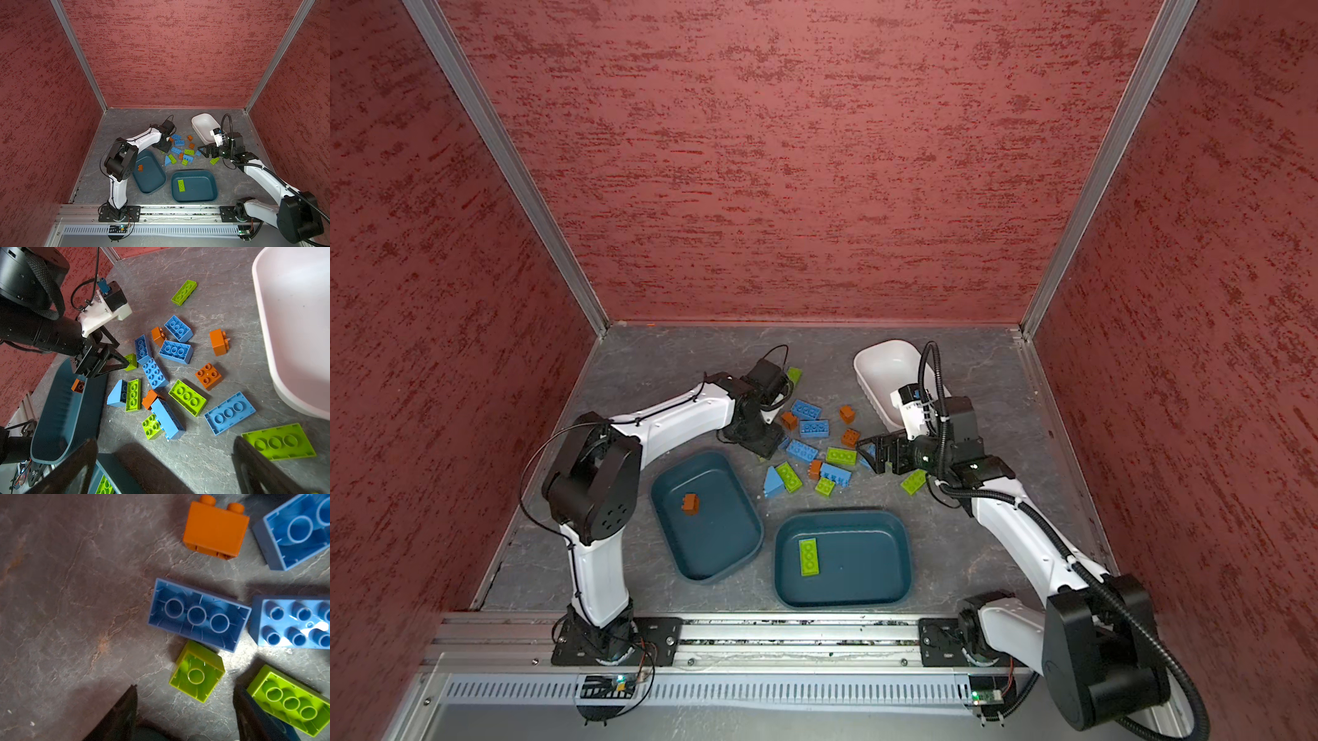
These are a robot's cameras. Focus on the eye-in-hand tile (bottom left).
hand lateral shift for the small lime brick at pixel (196, 671):
right 0.010 metres
fingers to the small lime brick at pixel (196, 671) forward along the tool axis:
0.021 metres
